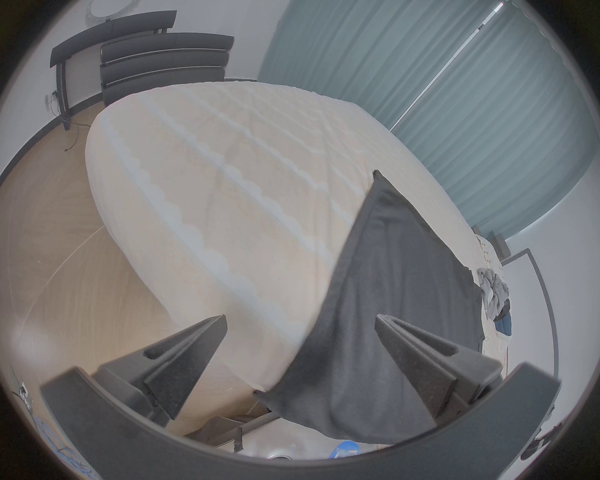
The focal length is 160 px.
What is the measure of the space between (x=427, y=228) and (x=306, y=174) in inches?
12.87

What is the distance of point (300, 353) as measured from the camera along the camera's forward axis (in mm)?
111

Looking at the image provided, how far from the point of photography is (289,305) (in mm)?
124

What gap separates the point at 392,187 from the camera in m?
0.33

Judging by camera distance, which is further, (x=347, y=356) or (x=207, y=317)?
(x=347, y=356)

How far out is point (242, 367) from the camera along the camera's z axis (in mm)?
105

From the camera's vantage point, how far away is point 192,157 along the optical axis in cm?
14.4

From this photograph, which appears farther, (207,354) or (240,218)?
(240,218)

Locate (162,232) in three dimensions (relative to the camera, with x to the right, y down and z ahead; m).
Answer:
(-0.110, -0.006, 0.107)

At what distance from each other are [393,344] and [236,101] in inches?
15.93

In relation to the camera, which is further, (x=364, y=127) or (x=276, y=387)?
(x=364, y=127)

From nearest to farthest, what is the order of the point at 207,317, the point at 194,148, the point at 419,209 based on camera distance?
1. the point at 207,317
2. the point at 194,148
3. the point at 419,209

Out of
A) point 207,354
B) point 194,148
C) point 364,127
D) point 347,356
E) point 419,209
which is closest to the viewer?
point 207,354

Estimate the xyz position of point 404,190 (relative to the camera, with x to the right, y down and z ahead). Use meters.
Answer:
(0.284, -0.133, 0.380)

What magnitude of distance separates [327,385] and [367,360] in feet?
0.16

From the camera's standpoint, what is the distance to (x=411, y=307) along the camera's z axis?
7.27 inches

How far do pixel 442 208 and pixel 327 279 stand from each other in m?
0.74

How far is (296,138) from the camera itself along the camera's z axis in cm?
25.2

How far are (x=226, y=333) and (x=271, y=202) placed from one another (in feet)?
0.41

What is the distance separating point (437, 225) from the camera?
1.336 feet

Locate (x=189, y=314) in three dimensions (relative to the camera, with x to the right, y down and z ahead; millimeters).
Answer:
(-83, 56, 102)

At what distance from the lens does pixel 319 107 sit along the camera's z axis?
16.78 inches

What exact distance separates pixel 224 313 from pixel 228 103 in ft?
1.11
